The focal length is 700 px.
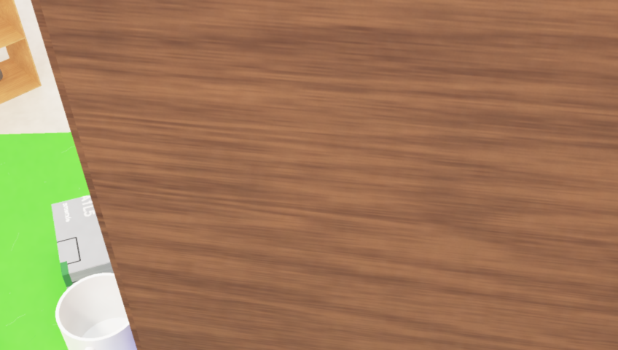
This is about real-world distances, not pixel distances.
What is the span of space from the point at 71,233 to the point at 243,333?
48.6cm

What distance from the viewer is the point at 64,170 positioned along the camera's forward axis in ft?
3.315

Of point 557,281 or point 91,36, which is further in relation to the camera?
point 557,281

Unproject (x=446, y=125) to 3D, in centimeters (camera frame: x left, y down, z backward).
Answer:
(-5.7, -2.1, -29.1)

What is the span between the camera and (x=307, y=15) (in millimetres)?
265

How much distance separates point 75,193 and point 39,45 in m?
1.851

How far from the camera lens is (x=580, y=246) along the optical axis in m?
0.328

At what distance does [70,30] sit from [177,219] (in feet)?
0.368

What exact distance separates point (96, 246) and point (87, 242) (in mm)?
14

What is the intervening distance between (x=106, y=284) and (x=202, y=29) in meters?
0.562

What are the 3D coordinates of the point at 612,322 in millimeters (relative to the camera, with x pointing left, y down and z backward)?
(-156, 76, -362)

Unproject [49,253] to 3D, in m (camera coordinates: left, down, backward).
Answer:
(0.331, 0.100, -0.898)

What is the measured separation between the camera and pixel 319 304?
0.388 meters

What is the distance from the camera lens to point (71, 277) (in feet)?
2.624

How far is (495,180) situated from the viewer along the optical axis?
1.009 ft

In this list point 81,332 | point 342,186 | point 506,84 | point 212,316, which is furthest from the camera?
point 81,332

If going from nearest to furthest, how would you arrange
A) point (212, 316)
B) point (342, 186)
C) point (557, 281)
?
point (342, 186) < point (557, 281) < point (212, 316)

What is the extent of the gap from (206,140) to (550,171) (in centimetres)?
15.1

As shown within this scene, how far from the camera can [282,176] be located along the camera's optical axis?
1.067ft

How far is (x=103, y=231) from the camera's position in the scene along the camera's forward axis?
0.378 meters

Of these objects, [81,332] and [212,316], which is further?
[81,332]

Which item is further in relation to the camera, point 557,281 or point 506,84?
point 557,281

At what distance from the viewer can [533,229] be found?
0.325 m
